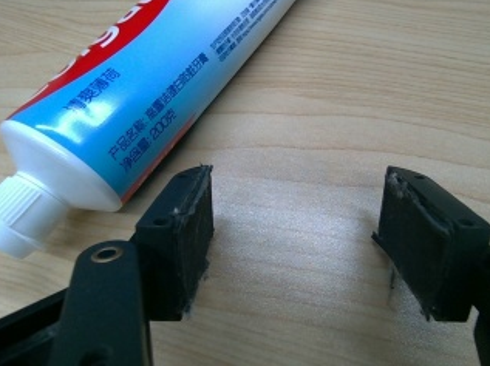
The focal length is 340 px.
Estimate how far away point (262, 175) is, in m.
0.120
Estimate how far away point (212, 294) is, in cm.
10.0
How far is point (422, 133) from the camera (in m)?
0.128
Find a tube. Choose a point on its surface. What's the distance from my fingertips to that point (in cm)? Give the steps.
Where the fingertips would meet: at (296, 200), depth ≈ 11.2 cm
Tube: at (135, 94), depth ≈ 9.6 cm
Forward = object depth - fingertip depth = 9.6 - 11.2 = -1.6 cm
Right of the fingertips ≈ -4.7 cm
Down from the fingertips ≈ -3.1 cm
Total distance = √(forward² + right² + down²) = √((-1.6)² + (-4.7)² + (-3.1)²) = 5.9 cm
